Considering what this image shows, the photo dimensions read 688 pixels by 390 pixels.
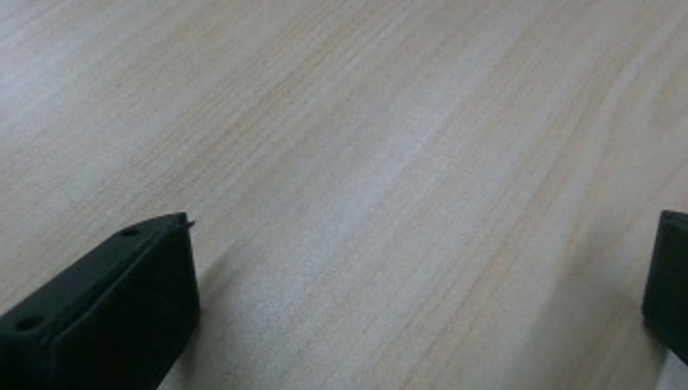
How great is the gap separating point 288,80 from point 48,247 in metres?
0.07

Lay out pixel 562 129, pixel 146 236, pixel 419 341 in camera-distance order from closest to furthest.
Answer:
1. pixel 146 236
2. pixel 419 341
3. pixel 562 129

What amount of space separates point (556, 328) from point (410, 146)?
0.05 meters

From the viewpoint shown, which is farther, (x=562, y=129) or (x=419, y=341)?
(x=562, y=129)

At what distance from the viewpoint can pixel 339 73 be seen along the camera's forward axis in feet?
0.42

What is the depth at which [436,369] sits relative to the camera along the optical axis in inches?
3.67

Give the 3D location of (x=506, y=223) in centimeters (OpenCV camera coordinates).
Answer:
(3.8, 0.7, 10.6)

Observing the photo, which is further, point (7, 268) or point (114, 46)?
point (114, 46)

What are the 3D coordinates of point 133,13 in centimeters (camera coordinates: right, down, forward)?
(-6.3, -5.4, 14.5)

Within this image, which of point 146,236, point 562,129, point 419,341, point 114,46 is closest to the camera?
point 146,236

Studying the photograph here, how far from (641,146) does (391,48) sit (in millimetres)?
73

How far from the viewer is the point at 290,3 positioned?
0.14 metres

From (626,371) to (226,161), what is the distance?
0.10 meters

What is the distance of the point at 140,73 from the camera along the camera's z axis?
13.3 centimetres

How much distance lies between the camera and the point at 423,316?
9.8 centimetres

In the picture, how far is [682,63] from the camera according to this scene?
0.12 m

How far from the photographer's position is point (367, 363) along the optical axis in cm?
9.5

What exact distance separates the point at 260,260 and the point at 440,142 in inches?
2.08

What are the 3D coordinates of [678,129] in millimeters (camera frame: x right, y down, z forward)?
(88, -17, 115)

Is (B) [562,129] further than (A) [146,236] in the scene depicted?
Yes

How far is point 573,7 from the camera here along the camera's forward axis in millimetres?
137

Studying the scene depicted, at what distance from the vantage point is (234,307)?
10.2 centimetres

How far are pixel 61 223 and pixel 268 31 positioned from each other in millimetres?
74
